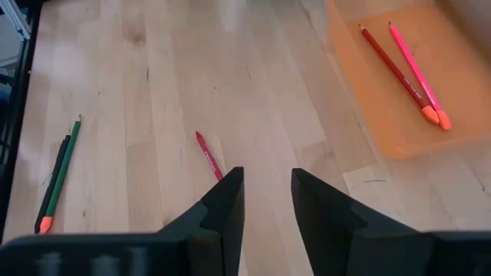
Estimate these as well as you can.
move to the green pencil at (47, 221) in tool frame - left 0.282 m, down 0.171 m, forward 0.178 m
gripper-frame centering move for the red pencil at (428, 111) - right 0.222 m, down 0.026 m
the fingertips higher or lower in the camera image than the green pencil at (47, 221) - higher
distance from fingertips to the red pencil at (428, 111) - 0.307 m
